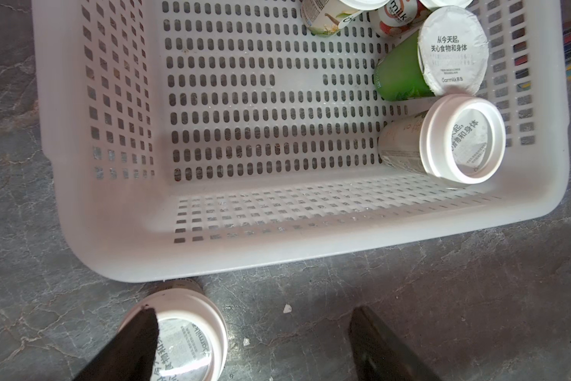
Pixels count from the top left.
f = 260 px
- Based on the hand-eye camera, up or down to aim at the loose cup seen at (192, 352)?
[A] down
[B] up
- A
- Figure out if the end effector must move up or down in its own image frame to point at the green cup seen at (438, 56).
[A] up
[B] down
- A
- Estimate the distance from the fingertips to the basket seen at (286, 248).
[A] 1.5 cm
[B] 2.9 cm
[C] 5.7 cm
[D] 0.7 cm
- C
